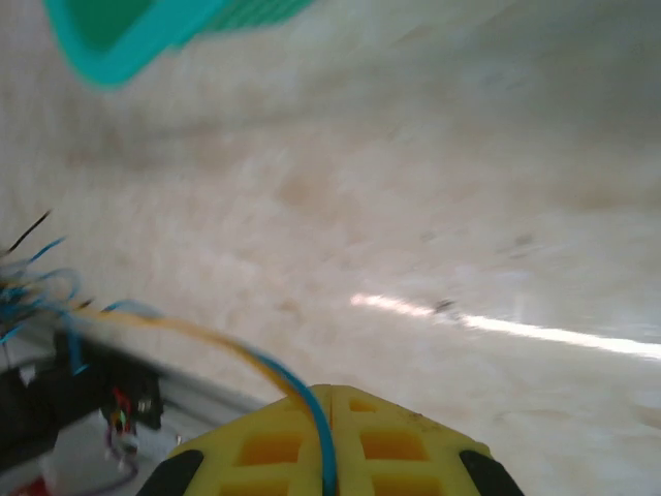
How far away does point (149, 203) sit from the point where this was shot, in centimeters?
33.7 centimeters
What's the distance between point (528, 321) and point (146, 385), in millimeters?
360 millimeters
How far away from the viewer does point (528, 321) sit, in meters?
0.195 meters
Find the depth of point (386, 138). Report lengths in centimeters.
21.2 centimeters
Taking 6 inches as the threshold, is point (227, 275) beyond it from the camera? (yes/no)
Yes
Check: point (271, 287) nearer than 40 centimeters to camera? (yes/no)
Yes
